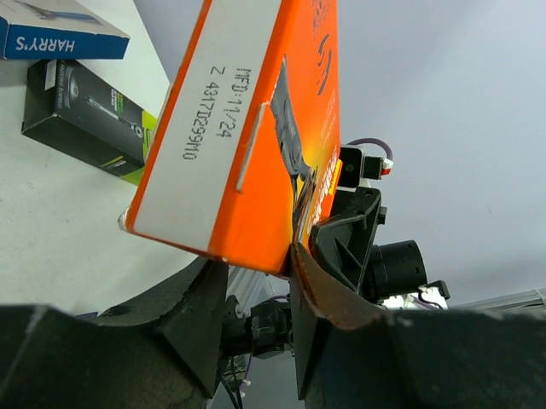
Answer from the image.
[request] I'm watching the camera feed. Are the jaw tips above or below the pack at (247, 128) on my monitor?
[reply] below
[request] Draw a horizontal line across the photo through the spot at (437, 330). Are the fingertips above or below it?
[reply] above
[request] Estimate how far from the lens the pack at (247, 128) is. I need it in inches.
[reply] 3.7 inches
